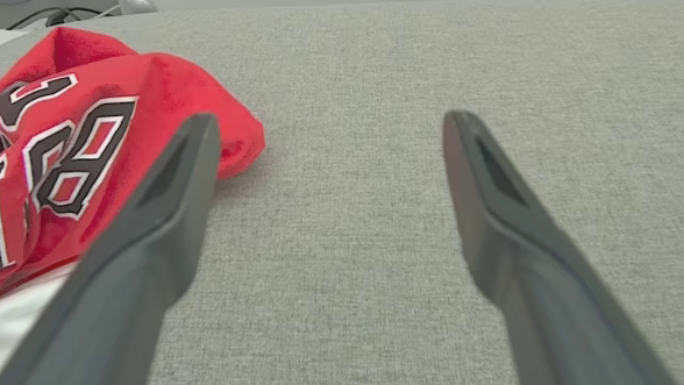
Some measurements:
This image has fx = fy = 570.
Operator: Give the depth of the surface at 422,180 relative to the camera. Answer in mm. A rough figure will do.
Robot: 295mm
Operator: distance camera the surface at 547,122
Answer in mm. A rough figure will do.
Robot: 319mm
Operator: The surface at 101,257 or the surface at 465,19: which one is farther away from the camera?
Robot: the surface at 465,19
